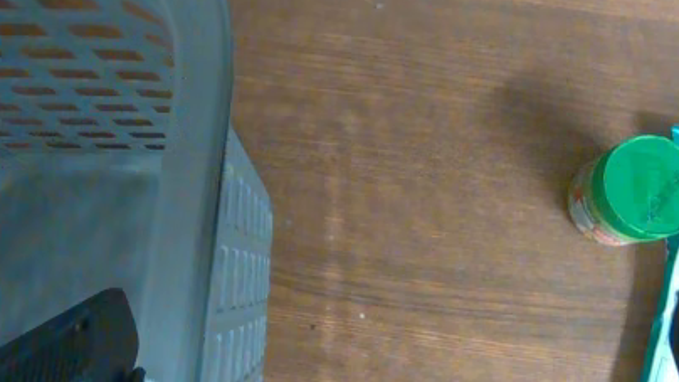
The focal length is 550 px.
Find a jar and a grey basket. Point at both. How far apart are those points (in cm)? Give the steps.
Jar: pixel (637, 187), depth ≈ 35.4 cm
Grey basket: pixel (63, 180), depth ≈ 41.4 cm
Offset across the image ≈ 41.3 cm
Depth offset = 41.4 - 35.4 = 6.0 cm
Straight-line distance = √(offset across the image² + depth offset²) = √(41.3² + 6.0²) = 41.7 cm
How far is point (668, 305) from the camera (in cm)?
40.0
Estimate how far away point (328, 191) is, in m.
0.434
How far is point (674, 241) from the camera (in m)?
0.408
